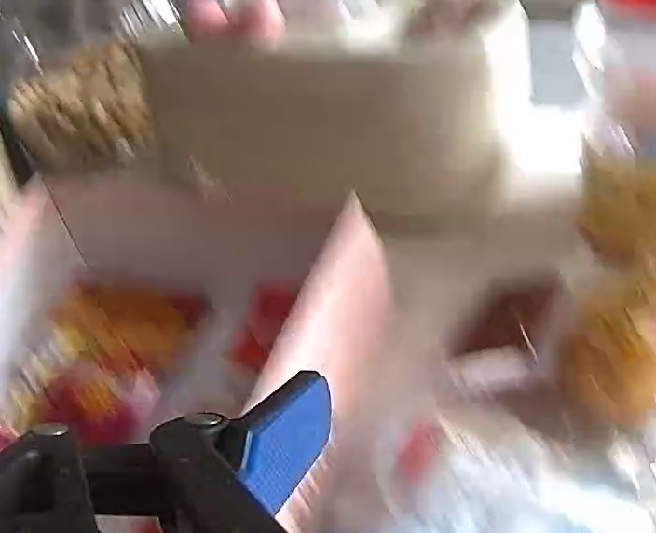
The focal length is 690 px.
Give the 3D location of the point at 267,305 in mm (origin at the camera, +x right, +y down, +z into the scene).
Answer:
(-30, 19, 339)

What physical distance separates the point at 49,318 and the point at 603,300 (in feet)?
0.941

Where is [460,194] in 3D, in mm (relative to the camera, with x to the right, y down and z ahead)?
(70, -38, 360)

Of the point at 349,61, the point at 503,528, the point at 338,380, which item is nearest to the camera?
the point at 503,528

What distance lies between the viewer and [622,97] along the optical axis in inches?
11.17

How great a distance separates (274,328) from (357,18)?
0.170m

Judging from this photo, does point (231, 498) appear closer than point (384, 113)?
Yes

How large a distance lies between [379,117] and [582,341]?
149 mm

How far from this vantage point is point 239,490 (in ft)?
0.269

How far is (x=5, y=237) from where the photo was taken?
344 mm

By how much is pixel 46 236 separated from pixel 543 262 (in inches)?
10.63

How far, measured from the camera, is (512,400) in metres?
0.281

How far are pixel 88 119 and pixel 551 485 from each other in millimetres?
588

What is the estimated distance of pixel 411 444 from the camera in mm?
266

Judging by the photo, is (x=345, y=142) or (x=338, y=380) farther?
(x=345, y=142)

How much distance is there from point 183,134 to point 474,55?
181mm

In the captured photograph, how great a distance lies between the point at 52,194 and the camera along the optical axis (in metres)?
0.364

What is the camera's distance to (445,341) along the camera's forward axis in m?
0.312

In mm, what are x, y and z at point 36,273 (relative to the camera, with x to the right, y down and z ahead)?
(-165, 6, 366)

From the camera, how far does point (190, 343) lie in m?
0.342

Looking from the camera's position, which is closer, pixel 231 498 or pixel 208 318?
pixel 231 498

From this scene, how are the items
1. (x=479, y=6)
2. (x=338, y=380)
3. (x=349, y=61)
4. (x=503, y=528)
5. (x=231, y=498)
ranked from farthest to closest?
(x=479, y=6) > (x=349, y=61) > (x=338, y=380) > (x=503, y=528) > (x=231, y=498)

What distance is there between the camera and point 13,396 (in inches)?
12.82
